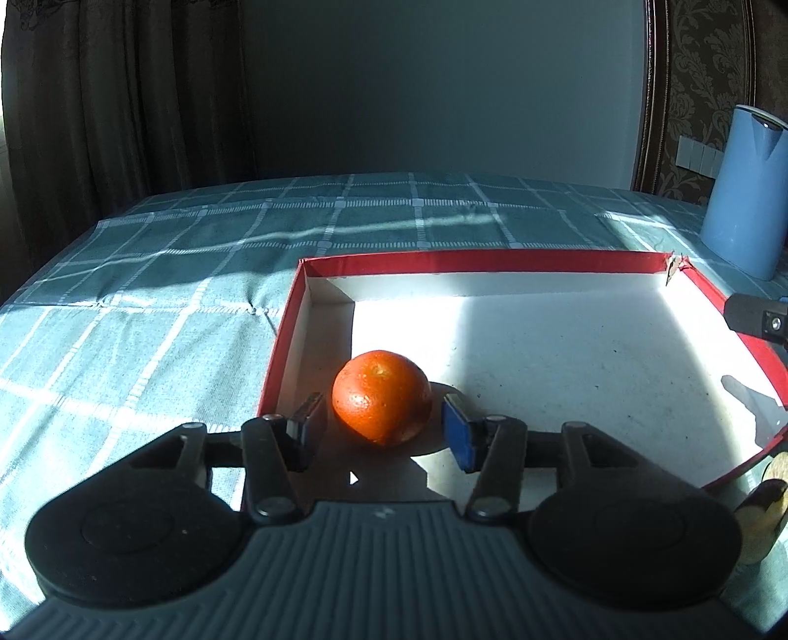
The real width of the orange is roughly 4.1 centimetres.
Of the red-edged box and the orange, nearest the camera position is the orange.
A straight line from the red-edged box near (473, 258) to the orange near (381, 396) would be 13.8 centimetres long.
